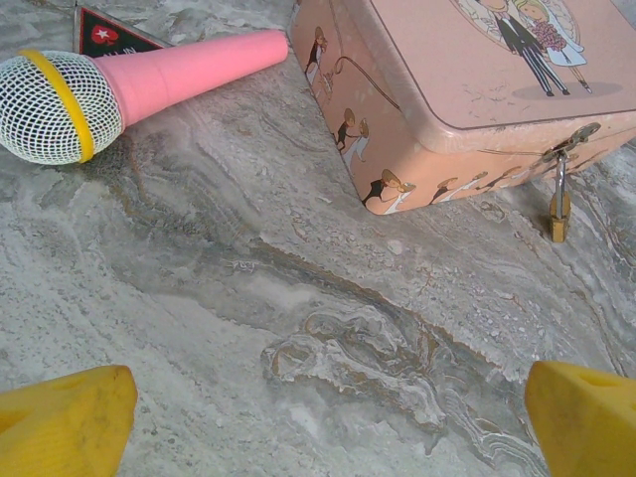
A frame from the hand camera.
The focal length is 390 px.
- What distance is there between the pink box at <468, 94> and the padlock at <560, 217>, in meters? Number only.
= 0.139
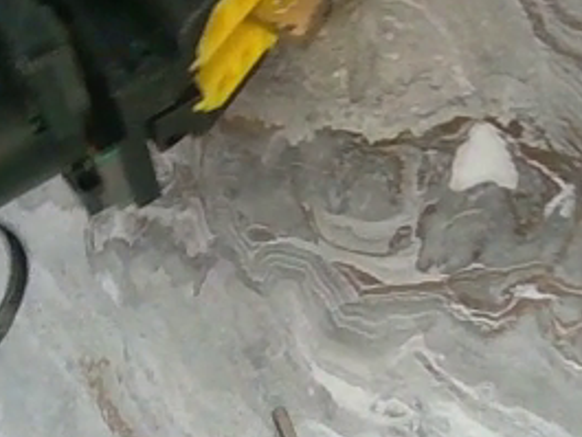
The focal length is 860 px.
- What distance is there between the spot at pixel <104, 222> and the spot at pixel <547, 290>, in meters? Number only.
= 0.230
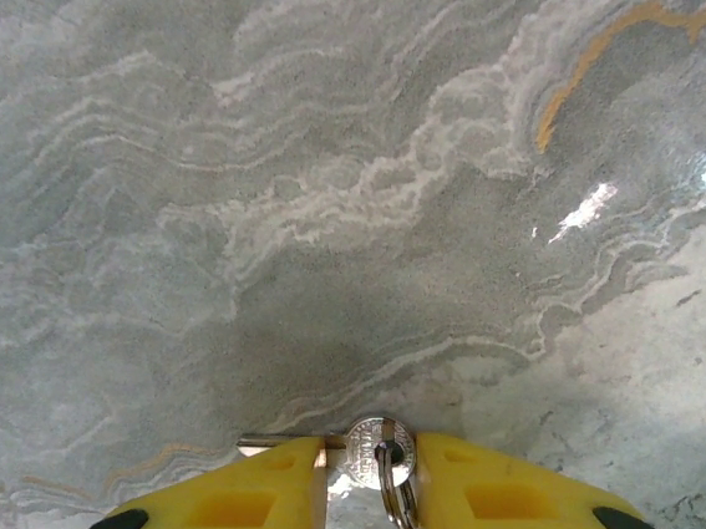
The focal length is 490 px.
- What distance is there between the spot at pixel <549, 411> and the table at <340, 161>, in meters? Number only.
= 0.059
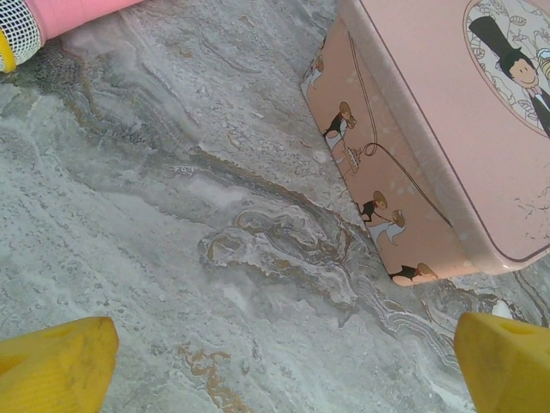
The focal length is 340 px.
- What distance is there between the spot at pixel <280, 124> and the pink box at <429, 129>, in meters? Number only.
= 0.108
